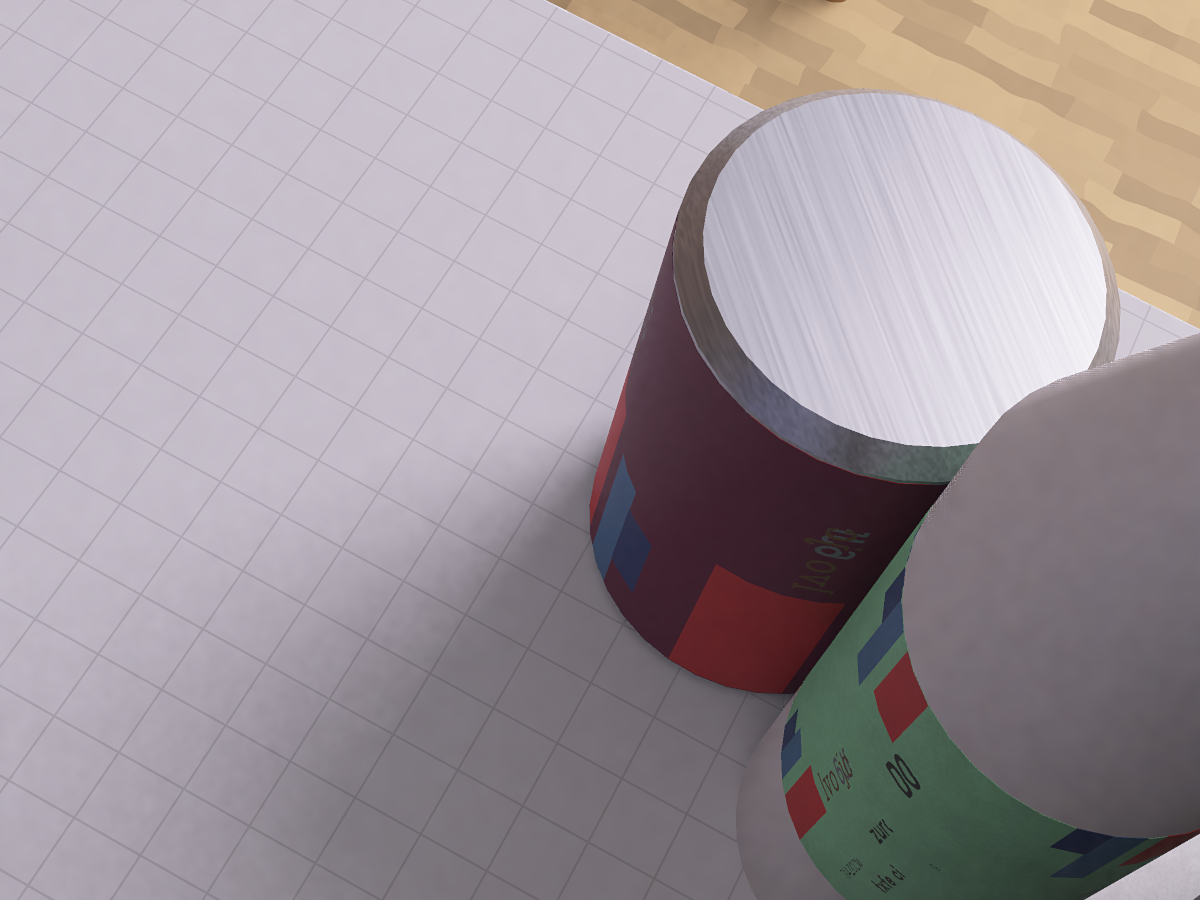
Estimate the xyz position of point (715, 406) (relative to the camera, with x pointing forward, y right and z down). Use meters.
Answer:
(0.280, 0.018, -0.007)

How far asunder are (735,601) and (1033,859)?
8.4 cm

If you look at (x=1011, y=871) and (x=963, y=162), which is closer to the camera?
(x=1011, y=871)

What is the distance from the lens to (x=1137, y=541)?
20.3cm

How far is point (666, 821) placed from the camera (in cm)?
35.1

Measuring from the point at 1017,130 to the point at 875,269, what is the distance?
1.006 meters

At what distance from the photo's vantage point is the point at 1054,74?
1265 mm

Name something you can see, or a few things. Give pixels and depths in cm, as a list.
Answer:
- can (830, 367): 27.3 cm

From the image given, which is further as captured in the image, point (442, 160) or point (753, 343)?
point (442, 160)

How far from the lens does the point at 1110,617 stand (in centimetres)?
20.9

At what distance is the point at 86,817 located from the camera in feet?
1.102

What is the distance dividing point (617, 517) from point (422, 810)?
6.8cm

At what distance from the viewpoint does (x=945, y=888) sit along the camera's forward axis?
10.99 inches

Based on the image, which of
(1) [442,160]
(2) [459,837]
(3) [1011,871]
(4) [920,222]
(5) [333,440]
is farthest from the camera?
(1) [442,160]

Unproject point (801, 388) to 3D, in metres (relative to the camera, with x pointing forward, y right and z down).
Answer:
(0.270, 0.031, -0.009)

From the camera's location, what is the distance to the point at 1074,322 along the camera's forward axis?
28.3 cm

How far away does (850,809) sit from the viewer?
0.935ft

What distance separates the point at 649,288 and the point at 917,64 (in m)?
0.903
